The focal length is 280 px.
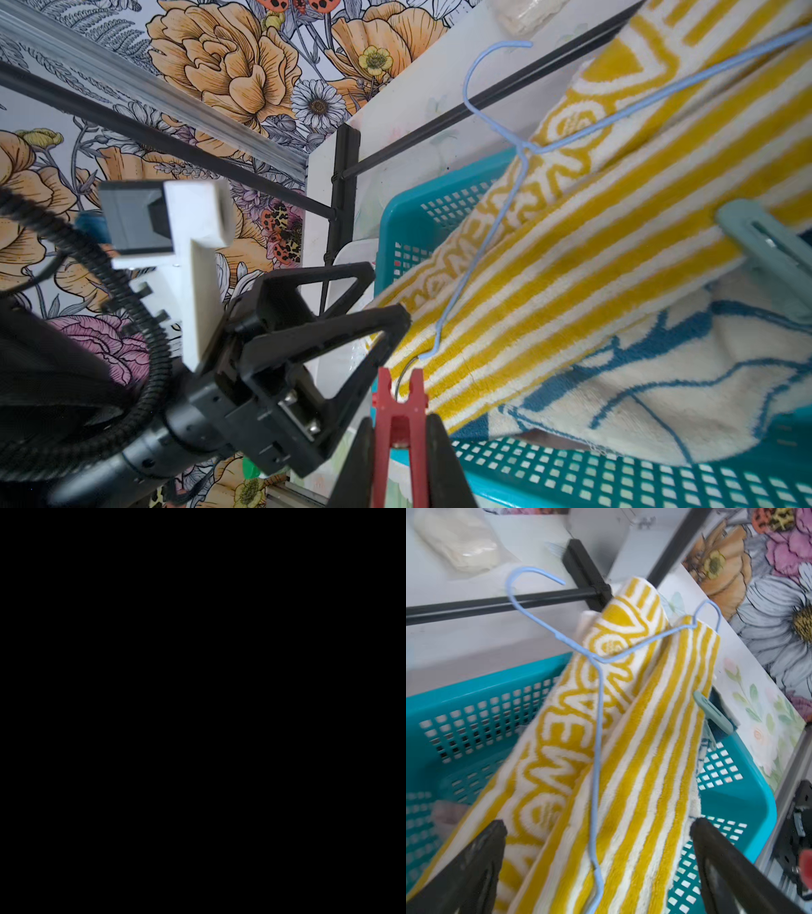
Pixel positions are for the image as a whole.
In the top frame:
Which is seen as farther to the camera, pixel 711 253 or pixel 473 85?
pixel 473 85

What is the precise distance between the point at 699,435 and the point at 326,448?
0.700ft

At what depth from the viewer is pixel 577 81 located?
7.67 inches

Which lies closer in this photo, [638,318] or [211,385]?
[211,385]

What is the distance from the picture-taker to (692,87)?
0.15 meters

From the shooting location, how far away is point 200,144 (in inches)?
24.92

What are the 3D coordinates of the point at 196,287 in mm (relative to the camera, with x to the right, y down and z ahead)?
(-98, 10, 137)

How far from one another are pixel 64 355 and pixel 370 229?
415 mm

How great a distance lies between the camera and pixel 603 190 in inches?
6.15

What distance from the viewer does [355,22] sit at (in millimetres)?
491

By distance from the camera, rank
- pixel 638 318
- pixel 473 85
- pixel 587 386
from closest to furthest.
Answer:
pixel 638 318 < pixel 587 386 < pixel 473 85

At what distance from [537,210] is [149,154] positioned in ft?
2.31

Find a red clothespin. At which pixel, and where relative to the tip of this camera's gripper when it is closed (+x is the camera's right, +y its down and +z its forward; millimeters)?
(413, 410), offset (4, -9, -8)

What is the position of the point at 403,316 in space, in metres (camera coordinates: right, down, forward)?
(0.002, 0.026, 0.157)

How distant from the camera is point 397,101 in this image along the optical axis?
54.6 centimetres

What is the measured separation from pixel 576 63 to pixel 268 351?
1.391 ft

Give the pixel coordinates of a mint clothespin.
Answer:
[764, 246]

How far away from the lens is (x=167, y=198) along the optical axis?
0.415 feet

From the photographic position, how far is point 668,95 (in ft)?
0.51
